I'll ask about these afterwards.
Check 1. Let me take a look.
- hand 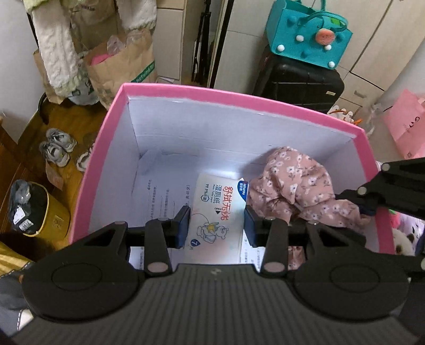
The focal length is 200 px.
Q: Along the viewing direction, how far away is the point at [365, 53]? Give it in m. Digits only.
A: 0.630
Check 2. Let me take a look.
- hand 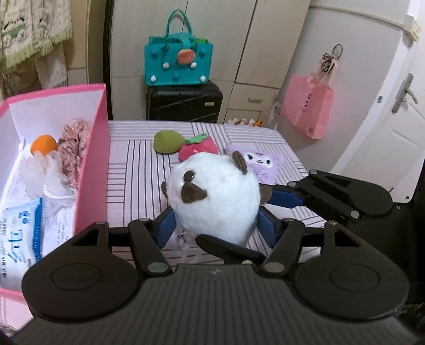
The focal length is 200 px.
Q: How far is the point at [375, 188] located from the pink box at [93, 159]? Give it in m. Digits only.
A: 0.256
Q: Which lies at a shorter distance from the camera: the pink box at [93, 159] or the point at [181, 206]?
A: point at [181, 206]
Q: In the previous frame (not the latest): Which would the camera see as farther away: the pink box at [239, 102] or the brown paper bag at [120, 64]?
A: brown paper bag
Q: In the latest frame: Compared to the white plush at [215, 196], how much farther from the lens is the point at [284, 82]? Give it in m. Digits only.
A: 1.019
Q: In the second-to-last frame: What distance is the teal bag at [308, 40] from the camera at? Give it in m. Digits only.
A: 0.522
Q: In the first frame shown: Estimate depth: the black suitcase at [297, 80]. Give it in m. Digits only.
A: 0.626
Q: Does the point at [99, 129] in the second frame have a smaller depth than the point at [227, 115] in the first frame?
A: No
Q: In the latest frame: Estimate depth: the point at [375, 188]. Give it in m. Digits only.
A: 0.122
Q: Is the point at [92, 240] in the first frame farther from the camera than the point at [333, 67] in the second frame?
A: No
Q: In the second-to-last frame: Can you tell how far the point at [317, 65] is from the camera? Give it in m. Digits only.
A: 0.621
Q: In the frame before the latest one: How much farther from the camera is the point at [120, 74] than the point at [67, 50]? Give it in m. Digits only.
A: 0.260
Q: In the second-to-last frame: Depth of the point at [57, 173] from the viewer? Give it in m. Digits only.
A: 0.761
